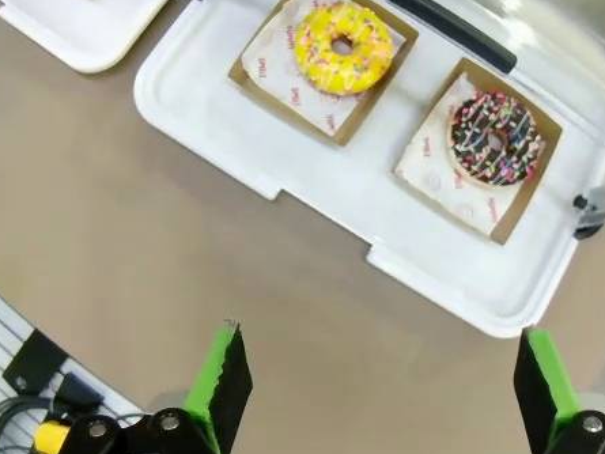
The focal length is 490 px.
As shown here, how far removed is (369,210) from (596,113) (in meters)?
0.23

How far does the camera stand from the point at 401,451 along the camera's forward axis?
17.79 inches

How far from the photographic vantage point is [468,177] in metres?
0.45

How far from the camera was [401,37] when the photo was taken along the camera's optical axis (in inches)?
17.95

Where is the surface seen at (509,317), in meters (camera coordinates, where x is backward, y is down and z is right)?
(-0.442, 0.090, 0.198)

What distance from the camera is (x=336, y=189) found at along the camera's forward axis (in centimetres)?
46.1

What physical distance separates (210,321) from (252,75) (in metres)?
0.24

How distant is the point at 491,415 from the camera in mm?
456

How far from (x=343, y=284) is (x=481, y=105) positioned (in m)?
0.21

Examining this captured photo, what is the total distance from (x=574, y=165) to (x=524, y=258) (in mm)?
113

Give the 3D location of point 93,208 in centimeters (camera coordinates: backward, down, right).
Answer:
(-46.0, -1.6, -20.8)

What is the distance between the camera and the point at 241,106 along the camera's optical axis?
463 mm

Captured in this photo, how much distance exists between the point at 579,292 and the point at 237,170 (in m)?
0.38

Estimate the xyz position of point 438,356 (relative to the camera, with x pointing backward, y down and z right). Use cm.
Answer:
(-45.9, 12.9, 13.1)

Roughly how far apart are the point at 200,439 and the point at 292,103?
403mm

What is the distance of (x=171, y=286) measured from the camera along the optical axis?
45.8cm

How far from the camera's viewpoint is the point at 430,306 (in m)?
0.46

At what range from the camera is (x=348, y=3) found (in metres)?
0.45
